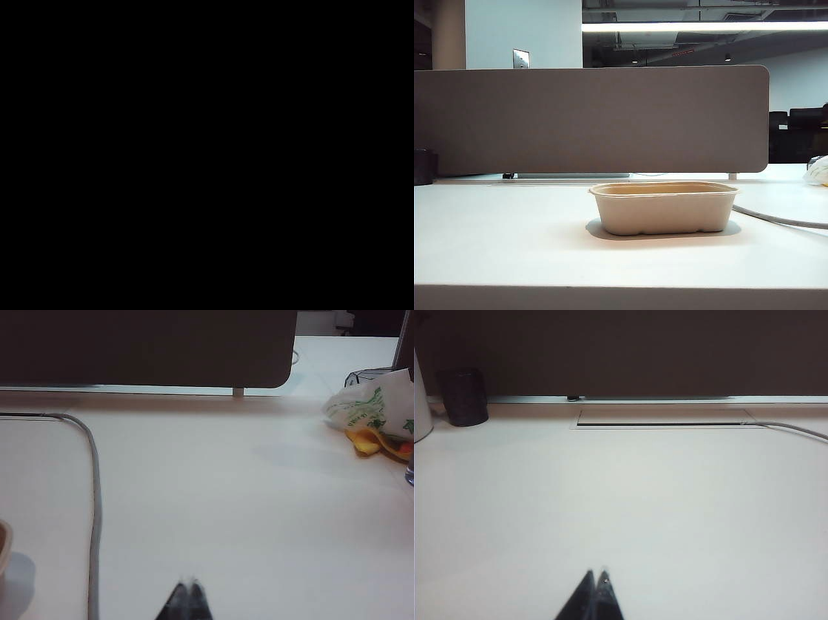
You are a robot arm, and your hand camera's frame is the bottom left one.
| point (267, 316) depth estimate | 60.1 centimeters |
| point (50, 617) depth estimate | 26.2 centimeters |
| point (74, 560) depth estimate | 31.3 centimeters |
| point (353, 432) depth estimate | 51.8 centimeters |
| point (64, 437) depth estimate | 53.5 centimeters |
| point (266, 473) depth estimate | 43.6 centimeters |
